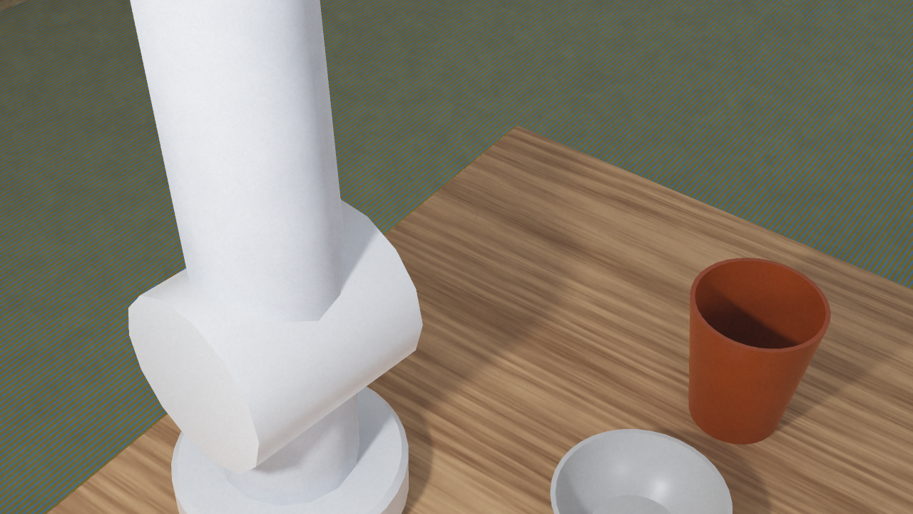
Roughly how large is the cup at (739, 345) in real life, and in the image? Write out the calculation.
True size ≈ 11.7 cm
Endpoints: (699, 426), (781, 263)
Apparent size = sqrt((781 - 699)^2 + (426 - 263)^2) = 182 px
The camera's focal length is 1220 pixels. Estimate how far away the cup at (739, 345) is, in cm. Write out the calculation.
Distance = focal length * true size / apparent size = 1220 * 11.7 / 182 = 78.4 cm
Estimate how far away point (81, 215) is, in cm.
237.3
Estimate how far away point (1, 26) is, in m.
2.904
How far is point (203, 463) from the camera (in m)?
0.721
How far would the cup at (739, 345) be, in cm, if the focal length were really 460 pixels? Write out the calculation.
Distance = focal length * true size / apparent size = 460 * 11.7 / 182 = 29.6 cm
